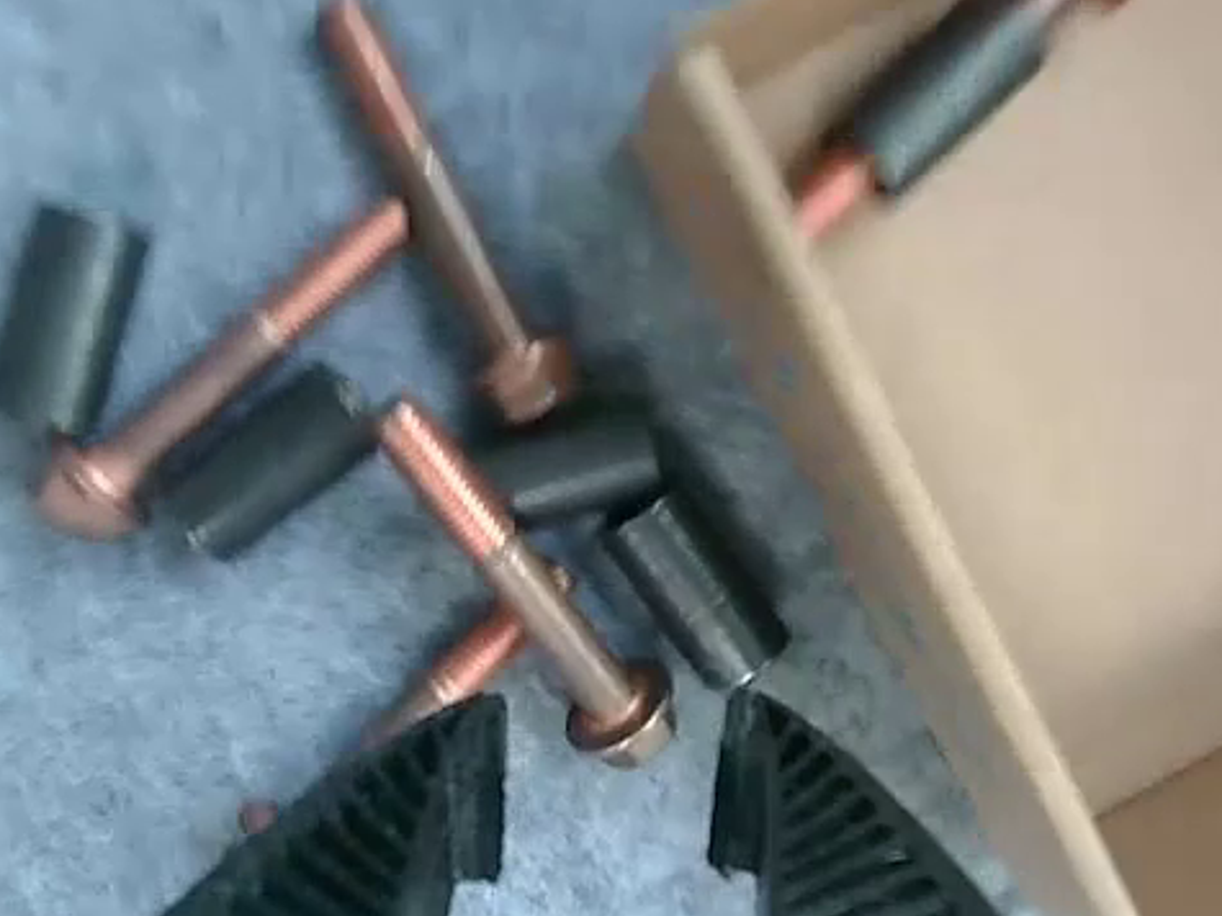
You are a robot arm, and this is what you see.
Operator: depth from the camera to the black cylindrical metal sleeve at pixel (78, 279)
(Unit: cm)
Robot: Approximately 17.9 cm.
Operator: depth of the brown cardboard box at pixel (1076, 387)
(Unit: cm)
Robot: Approximately 20.7 cm.
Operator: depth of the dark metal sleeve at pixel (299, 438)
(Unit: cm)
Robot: Approximately 18.4 cm.
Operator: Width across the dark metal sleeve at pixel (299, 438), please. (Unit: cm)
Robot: My estimate is 1.6 cm.
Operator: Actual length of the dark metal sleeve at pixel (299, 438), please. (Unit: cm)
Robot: Roughly 3.5 cm at its longest.
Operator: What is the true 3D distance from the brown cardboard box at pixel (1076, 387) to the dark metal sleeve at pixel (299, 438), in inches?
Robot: Roughly 5.3 in.
